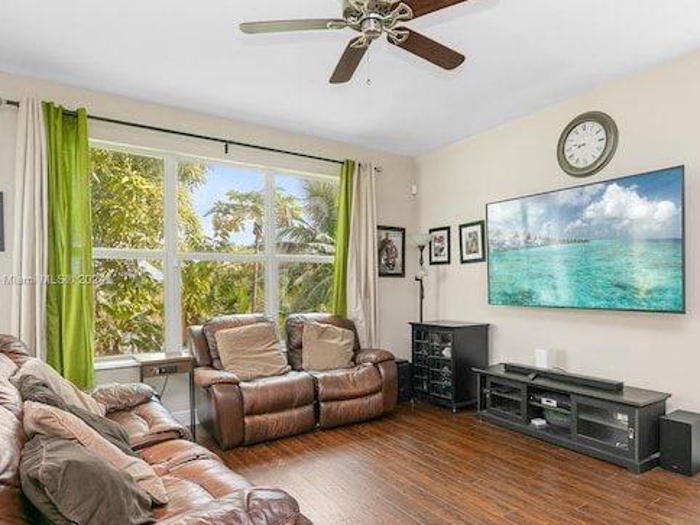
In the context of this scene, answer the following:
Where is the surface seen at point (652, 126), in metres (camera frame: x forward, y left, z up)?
(3.09, -2.20, 0.99)

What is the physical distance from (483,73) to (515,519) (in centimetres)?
291

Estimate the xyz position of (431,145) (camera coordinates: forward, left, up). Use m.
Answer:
(4.99, -0.94, 1.32)

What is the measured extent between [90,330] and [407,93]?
10.1 ft

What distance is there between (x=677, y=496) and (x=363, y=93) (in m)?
3.46

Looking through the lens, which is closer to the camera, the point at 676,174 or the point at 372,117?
the point at 676,174

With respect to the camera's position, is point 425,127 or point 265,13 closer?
point 265,13

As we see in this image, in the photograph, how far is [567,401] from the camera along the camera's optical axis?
3152 millimetres

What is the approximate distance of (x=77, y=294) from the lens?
3496 millimetres

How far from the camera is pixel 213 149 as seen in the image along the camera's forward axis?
4255mm

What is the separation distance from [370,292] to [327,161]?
1492 millimetres

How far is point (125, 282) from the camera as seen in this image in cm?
396

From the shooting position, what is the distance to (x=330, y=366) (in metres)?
4.08

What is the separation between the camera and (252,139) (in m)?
4.44

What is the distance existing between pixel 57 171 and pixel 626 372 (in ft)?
14.9

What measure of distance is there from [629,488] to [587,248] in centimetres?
172

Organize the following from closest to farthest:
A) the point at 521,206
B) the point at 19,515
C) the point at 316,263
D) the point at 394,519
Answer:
the point at 19,515 < the point at 394,519 < the point at 521,206 < the point at 316,263

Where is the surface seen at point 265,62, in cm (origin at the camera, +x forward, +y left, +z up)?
(321, 58, 139)

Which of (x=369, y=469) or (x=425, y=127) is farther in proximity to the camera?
(x=425, y=127)

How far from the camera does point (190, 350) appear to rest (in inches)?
155

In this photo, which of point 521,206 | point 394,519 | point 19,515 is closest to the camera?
point 19,515

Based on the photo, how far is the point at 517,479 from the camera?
2.63 m

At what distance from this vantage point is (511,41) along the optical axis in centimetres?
279
